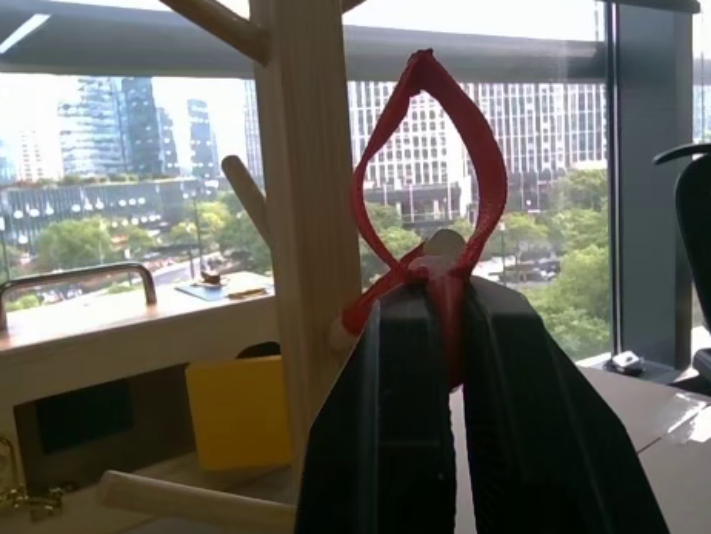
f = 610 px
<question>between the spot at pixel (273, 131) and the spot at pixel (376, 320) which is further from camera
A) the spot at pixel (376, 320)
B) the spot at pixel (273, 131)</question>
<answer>B</answer>
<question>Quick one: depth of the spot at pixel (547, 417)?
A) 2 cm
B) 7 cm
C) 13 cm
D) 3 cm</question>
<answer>B</answer>
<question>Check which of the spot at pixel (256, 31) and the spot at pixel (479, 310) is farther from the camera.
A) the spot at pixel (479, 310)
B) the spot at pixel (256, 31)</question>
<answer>B</answer>
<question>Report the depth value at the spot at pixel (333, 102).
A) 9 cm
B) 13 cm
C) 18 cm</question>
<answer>C</answer>
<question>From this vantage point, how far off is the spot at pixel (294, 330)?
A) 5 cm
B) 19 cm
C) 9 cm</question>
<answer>B</answer>
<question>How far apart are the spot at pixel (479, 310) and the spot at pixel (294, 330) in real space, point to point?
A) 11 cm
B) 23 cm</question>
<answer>A</answer>
